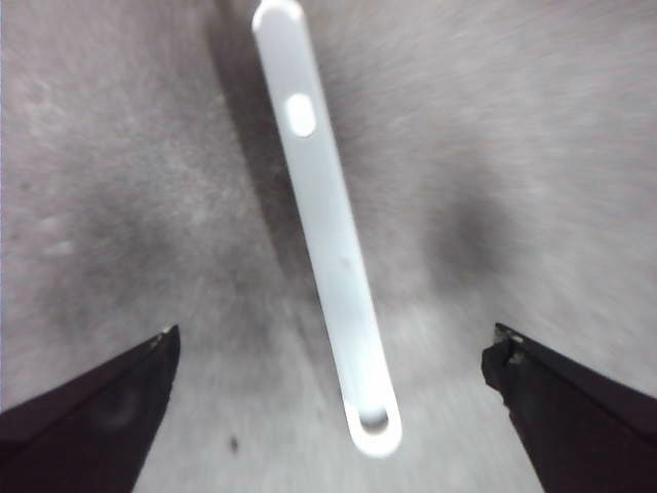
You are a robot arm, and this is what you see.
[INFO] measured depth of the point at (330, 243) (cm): 18.1
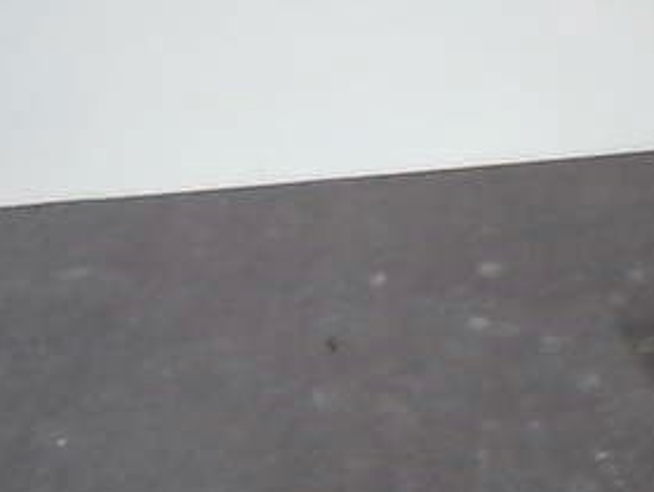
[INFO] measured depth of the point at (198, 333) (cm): 55.1
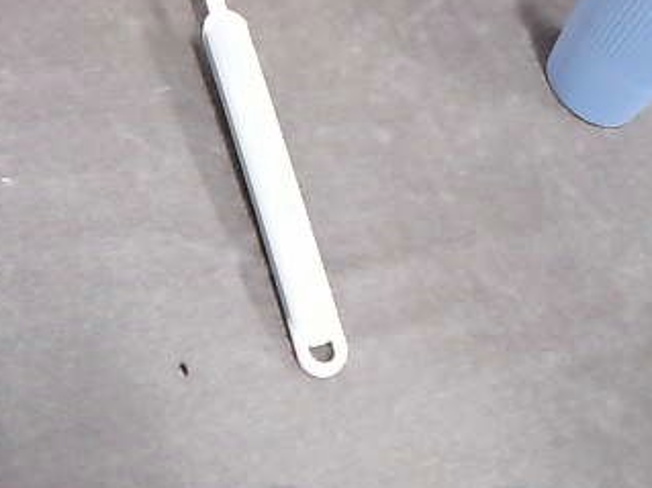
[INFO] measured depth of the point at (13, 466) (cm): 29.6
